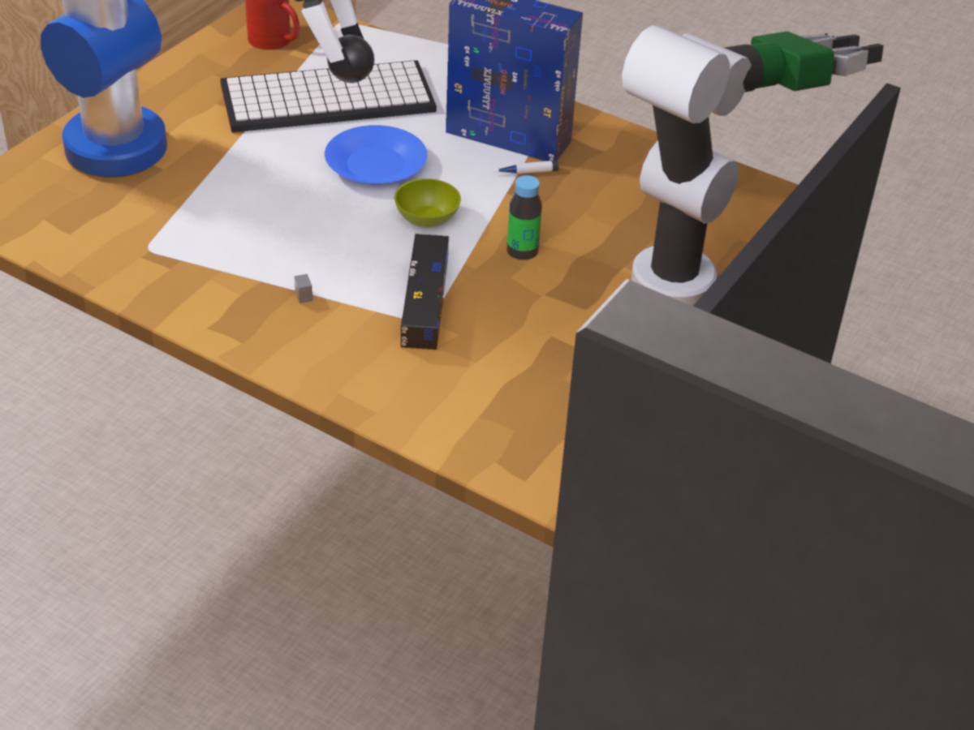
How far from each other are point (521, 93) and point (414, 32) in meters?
1.80

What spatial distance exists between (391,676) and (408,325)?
0.77 meters

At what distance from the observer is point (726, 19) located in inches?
158.36

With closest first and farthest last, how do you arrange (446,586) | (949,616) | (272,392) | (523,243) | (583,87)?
(949,616) < (272,392) < (523,243) < (446,586) < (583,87)

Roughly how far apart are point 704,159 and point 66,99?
5.766ft

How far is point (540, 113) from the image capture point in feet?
7.18

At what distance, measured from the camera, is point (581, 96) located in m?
3.72

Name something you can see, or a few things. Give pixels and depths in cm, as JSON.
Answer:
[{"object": "bottle", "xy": [524, 219], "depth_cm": 202.1}, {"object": "plate", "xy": [376, 154], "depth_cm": 222.4}]

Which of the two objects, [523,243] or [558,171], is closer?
[523,243]

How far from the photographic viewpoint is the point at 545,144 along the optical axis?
221.7 centimetres

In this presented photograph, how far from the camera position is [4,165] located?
2.17m

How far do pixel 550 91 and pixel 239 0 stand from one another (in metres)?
1.48

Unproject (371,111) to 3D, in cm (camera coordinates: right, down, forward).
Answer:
(-16.8, -36.9, 228.9)

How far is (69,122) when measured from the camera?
86.46 inches

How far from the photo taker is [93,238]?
206.1 centimetres

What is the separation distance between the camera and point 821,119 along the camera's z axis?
3.69 m

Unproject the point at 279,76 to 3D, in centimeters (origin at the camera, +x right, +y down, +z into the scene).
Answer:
(-30.8, -42.9, 234.1)

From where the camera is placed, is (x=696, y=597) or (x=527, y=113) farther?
(x=527, y=113)
